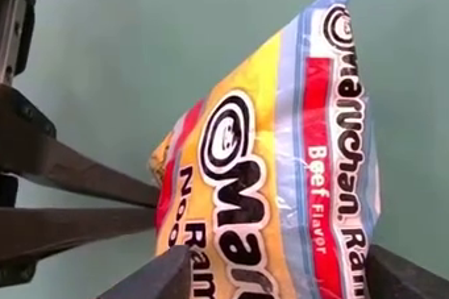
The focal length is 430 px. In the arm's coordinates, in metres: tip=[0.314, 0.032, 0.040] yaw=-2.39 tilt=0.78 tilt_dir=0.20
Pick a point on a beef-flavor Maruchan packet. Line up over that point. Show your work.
Beef-flavor Maruchan packet: pixel (278, 224)
Spot straight below the gripper: (286, 271)
Gap right in the picture ~ 0.005 m
Gap up in the picture ~ 0.012 m
Picture right, in the arm's axes = (cos(yaw), sin(yaw)) = (cos(-2.39), sin(-2.39)) = (-0.731, -0.683)
Picture up, in the arm's axes = (-sin(yaw), cos(yaw)) = (0.683, -0.731)
Move = gap right * picture right + gap up * picture up = 0.005 * (-0.731, -0.683) + 0.012 * (0.683, -0.731) = (0.005, -0.012) m
Goal = tip + move = (0.314, 0.032) + (0.005, -0.012) = (0.319, 0.020) m
Length of the move = sqrt(0.005**2 + (-0.012)**2) = 0.013 m
Already lined up (within 0.02 m)? 0.013 < 0.02, so yes
